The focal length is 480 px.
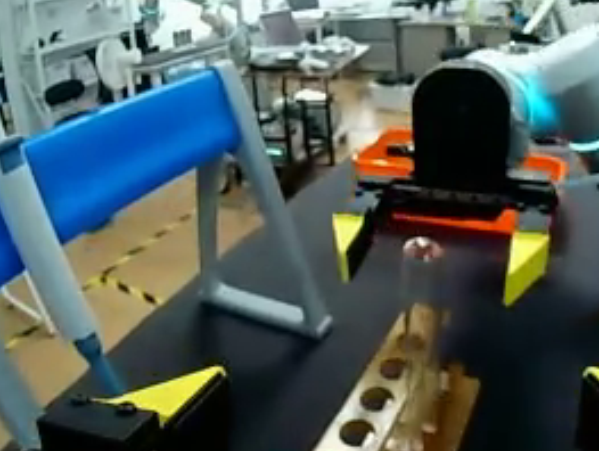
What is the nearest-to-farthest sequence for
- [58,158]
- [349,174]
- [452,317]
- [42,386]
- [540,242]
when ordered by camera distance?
1. [540,242]
2. [58,158]
3. [452,317]
4. [349,174]
5. [42,386]

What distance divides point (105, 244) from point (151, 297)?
2.107 feet

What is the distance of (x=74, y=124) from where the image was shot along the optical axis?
0.299 metres

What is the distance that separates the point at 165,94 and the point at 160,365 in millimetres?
274

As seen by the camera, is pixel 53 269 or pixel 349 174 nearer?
pixel 53 269

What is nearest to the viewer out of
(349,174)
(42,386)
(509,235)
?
(509,235)

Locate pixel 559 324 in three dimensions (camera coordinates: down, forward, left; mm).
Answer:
(107, 440, -262)

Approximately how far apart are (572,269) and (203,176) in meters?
0.434

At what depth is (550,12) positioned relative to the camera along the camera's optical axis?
2.106 meters

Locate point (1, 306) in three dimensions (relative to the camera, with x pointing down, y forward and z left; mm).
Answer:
(395, 1994, 1462)

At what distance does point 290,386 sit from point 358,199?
20.9 centimetres

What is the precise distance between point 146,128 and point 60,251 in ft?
0.409

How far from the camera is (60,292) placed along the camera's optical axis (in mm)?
251

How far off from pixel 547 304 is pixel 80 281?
2119mm

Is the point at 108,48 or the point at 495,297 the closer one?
the point at 495,297

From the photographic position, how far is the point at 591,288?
0.477 metres

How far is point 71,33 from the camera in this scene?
4.150 meters

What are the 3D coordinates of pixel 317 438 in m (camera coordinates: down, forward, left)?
(0.176, 0.375, -0.009)

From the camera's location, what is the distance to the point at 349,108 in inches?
160.60

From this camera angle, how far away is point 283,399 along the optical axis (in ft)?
1.378

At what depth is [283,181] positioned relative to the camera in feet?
8.704

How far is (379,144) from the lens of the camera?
0.742 meters

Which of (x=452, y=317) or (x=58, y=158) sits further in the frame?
(x=452, y=317)
